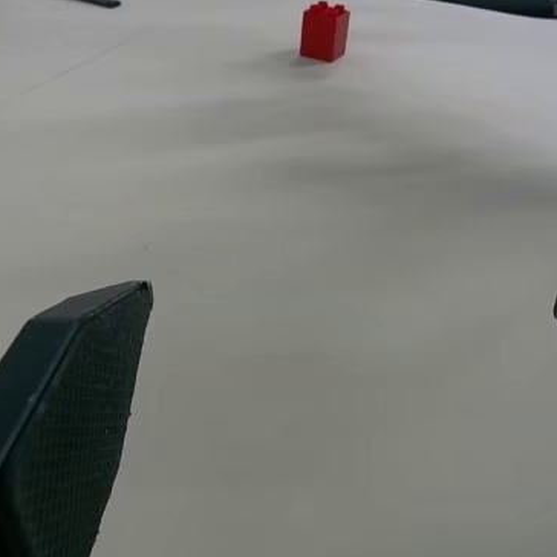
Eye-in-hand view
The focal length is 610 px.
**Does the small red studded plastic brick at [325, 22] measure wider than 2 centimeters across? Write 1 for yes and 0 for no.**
1

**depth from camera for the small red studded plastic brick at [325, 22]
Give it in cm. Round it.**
49 centimeters

